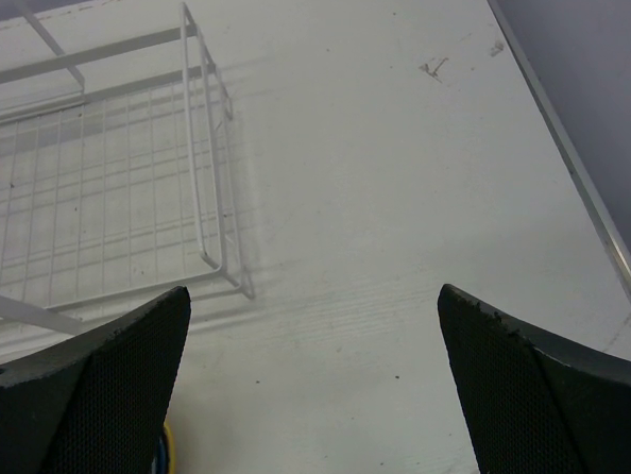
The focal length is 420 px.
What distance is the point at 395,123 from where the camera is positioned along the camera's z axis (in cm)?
46.8

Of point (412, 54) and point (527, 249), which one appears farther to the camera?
point (412, 54)

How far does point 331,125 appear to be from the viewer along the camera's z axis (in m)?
0.48

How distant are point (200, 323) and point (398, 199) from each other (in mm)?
236

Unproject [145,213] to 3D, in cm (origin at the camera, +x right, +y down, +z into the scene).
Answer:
(-18.8, -2.6, 46.1)

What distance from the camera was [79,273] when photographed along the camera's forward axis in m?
0.44

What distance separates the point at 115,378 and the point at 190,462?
31.9 centimetres

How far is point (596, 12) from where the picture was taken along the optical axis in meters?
0.40

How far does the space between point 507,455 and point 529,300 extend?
12.73 inches

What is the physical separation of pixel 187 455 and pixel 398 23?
53.3cm

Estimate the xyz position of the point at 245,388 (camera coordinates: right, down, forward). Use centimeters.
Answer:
(-6.4, 13.8, 38.1)

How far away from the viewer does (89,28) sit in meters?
0.58

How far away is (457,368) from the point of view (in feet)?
0.43

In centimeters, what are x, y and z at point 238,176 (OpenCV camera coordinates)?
(-8.5, -6.7, 46.6)

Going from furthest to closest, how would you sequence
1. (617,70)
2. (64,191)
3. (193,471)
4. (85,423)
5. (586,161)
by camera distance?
(64,191) > (586,161) > (617,70) > (193,471) > (85,423)

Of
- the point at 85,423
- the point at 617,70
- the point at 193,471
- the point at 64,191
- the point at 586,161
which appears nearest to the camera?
the point at 85,423

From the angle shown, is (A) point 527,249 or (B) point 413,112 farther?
(B) point 413,112

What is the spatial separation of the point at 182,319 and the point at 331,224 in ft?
0.97

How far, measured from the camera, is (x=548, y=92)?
483mm

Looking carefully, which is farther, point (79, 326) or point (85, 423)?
point (79, 326)

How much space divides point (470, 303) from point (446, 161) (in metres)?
0.35

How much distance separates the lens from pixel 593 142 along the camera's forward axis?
43.5 centimetres

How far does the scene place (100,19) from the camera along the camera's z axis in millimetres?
587
